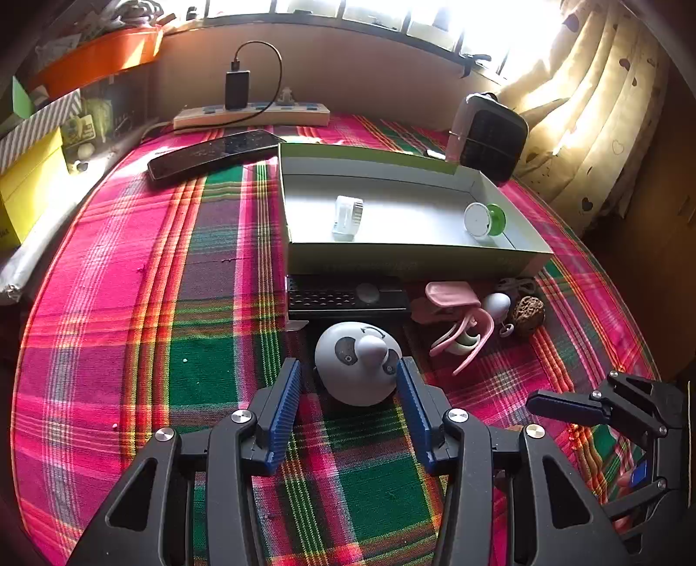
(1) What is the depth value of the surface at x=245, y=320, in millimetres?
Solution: Approx. 140 millimetres
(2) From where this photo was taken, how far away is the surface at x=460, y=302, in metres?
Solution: Approx. 0.15 metres
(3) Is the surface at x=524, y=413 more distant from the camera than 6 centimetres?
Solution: Yes
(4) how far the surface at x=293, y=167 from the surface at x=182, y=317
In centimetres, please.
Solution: Approx. 17 centimetres
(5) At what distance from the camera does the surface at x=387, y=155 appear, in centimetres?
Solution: Approx. 25 centimetres
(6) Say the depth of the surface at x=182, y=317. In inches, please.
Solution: Approx. 5 inches
